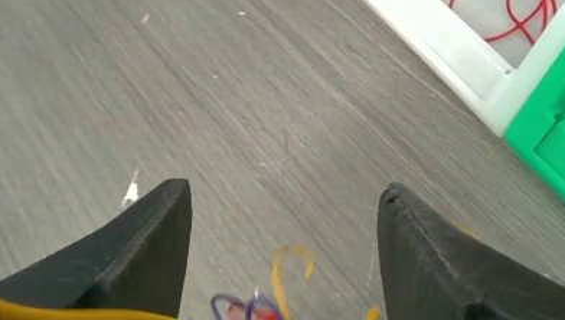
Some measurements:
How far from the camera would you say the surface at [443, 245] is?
4.0 in

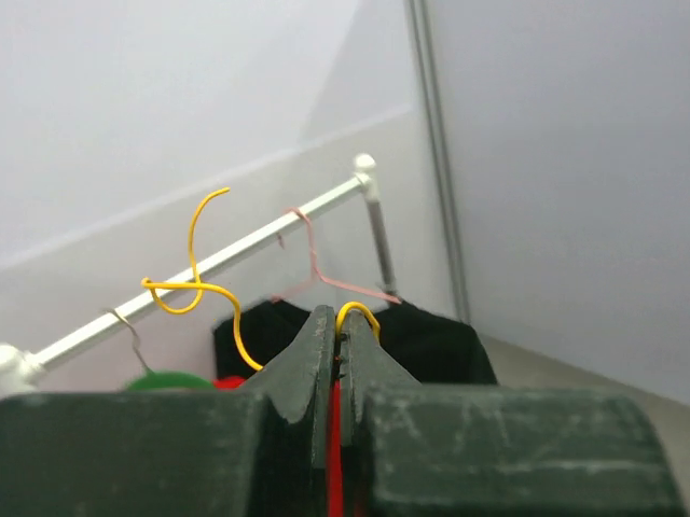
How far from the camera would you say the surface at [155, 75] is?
25.3 in

